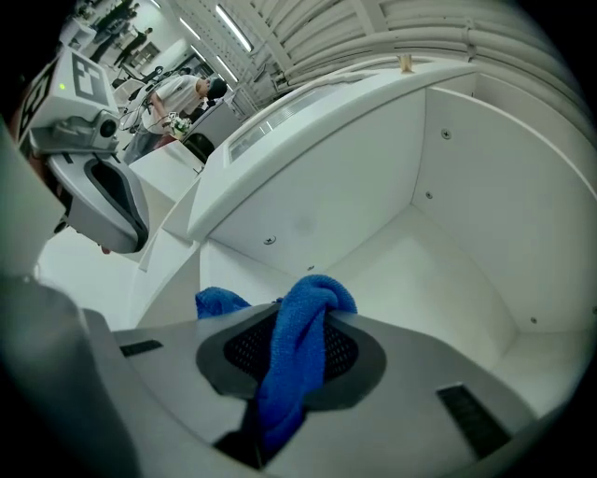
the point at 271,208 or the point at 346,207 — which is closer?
the point at 271,208

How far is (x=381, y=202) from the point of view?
0.211 meters

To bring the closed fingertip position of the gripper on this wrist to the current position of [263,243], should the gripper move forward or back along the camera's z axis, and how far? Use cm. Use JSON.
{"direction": "forward", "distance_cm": 5.3}

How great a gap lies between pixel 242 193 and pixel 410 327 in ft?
1.045

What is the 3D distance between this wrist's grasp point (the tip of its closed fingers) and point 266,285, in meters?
0.065

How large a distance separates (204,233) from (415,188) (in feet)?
1.161

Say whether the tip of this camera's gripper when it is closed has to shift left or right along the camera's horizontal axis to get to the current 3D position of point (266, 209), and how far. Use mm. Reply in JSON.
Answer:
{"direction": "left", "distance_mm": 22}

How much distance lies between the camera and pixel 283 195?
127 mm

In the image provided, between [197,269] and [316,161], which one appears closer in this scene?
[316,161]

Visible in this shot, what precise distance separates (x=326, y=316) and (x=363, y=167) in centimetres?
15.3

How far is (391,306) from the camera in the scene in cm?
21.3

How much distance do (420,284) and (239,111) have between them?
10.497 feet

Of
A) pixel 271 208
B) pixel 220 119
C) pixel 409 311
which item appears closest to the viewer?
pixel 271 208

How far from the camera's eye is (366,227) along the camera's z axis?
0.810 feet

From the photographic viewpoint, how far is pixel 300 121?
0.338ft

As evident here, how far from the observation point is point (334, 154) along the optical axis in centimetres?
11.7

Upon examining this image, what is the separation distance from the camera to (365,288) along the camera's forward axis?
25.0cm

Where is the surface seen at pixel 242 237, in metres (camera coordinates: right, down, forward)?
(-0.056, 0.002, 0.140)

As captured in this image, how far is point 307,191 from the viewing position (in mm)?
135

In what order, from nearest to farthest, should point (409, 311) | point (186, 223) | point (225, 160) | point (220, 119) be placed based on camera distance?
point (225, 160)
point (409, 311)
point (186, 223)
point (220, 119)

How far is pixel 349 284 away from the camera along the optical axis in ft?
0.878

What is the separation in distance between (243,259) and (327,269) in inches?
7.86

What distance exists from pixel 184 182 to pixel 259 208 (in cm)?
134.3

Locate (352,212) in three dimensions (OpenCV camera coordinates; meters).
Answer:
(0.080, -0.034, 0.194)

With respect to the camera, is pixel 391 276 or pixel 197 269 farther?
pixel 391 276

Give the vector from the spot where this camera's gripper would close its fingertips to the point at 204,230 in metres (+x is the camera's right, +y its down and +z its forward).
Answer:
(-0.076, -0.058, 0.007)

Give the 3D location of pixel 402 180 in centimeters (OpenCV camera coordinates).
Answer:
(17.6, -9.2, 19.4)
